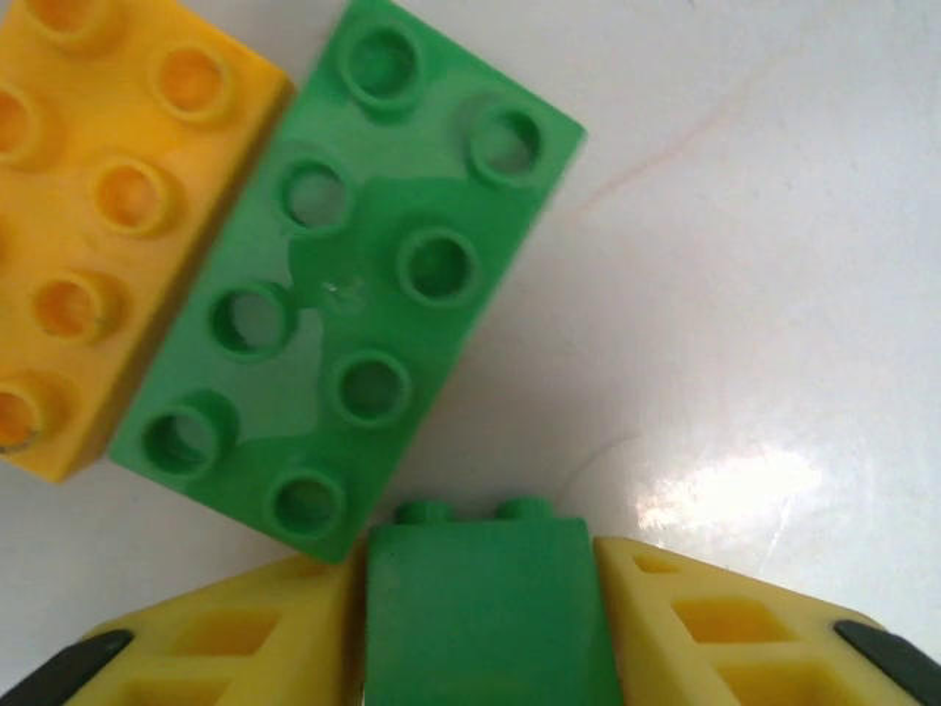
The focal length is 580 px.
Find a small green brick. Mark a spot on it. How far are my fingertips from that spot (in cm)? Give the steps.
Where the fingertips would meet: at (480, 567), depth ≈ 9.4 cm
Small green brick: at (485, 618), depth ≈ 7.7 cm
Forward = object depth − fingertip depth = 7.7 − 9.4 = -1.7 cm
Right of the fingertips ≈ 0.0 cm
Down from the fingertips ≈ 0.1 cm
Distance = √(forward² + right² + down²) = √((-1.7)² + 0.0² + 0.1²) = 1.7 cm
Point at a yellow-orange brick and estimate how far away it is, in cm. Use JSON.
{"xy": [103, 221], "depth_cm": 7.1}
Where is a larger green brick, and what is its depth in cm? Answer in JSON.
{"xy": [353, 280], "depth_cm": 6.9}
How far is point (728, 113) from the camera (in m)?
0.091
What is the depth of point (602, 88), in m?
0.088
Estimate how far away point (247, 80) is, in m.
0.073
